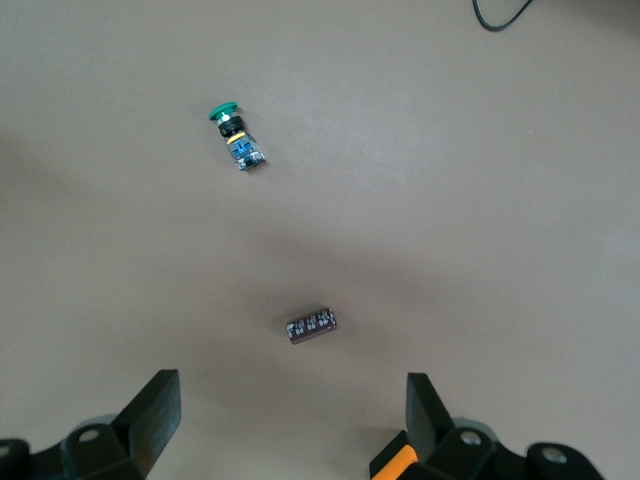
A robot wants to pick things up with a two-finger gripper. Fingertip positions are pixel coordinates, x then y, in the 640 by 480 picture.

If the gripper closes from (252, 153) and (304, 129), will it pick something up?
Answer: No

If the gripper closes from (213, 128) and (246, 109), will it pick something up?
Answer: Yes

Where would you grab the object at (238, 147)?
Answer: [[222, 147], [257, 128]]

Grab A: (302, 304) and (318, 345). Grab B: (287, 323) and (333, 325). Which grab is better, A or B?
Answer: A

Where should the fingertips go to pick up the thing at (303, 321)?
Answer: [[306, 306], [318, 341]]

